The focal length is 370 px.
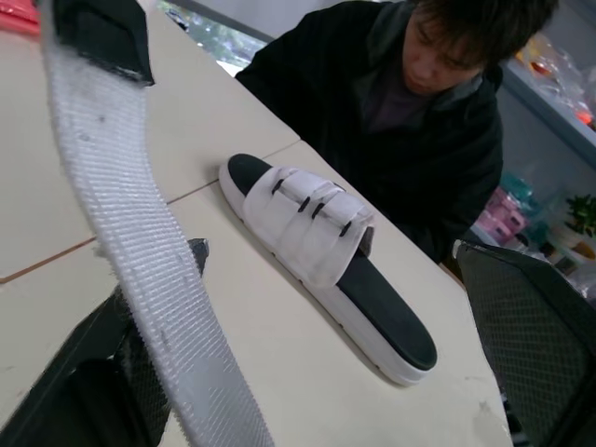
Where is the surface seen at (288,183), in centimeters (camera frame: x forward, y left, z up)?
(30.9, 0.8, 3.4)

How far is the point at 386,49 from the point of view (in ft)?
2.41

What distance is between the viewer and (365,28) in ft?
2.41

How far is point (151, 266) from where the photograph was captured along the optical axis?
0.06 metres

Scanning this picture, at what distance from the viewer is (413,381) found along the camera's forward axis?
305mm

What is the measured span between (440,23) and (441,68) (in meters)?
0.08

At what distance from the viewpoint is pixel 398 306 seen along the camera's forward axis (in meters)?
0.35

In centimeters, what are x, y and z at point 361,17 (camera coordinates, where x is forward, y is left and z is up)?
(73.8, -13.0, 42.1)

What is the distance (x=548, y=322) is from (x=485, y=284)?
0.070ft

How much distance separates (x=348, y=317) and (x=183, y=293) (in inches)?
10.15

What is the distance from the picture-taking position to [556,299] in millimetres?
65

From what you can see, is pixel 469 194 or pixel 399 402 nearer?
pixel 399 402

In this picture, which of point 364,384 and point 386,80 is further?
point 386,80

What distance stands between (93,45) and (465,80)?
0.75 m

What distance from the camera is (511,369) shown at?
75mm

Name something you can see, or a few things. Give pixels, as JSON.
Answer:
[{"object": "dark jacket", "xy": [456, 149]}]

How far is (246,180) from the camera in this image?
0.33m
